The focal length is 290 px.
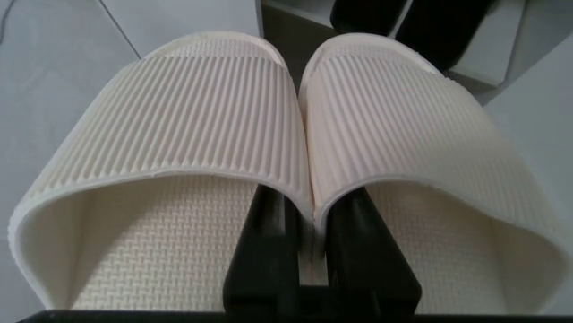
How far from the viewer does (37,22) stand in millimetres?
1059

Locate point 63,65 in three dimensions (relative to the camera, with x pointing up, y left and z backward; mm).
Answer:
(319, 748, -977)

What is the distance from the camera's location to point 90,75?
948 mm

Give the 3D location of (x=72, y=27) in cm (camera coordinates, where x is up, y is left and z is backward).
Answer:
(47.2, 75.8, -103.3)

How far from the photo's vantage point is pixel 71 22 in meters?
1.039

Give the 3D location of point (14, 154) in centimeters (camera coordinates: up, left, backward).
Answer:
(1.4, 80.1, -85.8)

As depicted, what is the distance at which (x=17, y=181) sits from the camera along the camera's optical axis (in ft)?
2.719

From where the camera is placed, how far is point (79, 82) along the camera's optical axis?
37.15 inches

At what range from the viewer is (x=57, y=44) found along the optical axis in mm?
1013

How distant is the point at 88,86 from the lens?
0.933 meters

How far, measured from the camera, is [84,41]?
3.297ft

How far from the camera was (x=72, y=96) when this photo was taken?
0.920 m

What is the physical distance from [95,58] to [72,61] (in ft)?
0.279
